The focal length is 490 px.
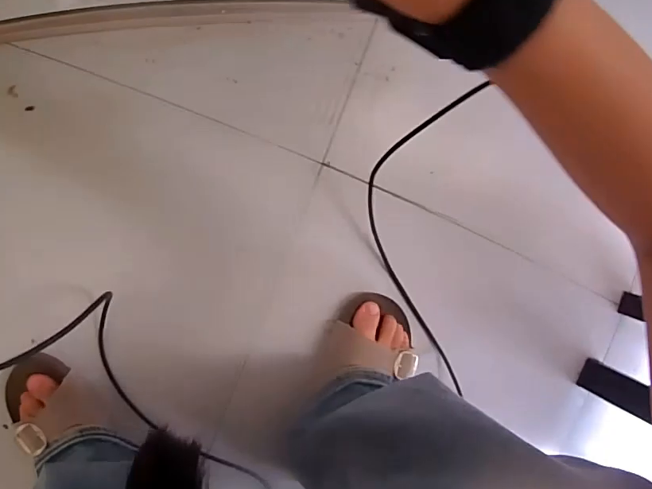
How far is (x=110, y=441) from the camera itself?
1.334 feet

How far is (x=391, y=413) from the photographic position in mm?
356

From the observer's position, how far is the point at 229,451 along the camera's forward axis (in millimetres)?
519

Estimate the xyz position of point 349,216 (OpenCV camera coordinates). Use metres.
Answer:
(0.026, -0.030, 0.530)

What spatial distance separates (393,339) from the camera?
52.7 cm

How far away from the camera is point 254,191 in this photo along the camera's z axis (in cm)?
50.3

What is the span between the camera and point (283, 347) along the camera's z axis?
52.1cm

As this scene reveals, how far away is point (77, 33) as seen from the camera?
1.329 feet

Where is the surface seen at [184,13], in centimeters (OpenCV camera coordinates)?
(-13.8, -23.3, 43.8)

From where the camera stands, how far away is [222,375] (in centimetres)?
50.7

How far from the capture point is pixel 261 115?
0.491 metres
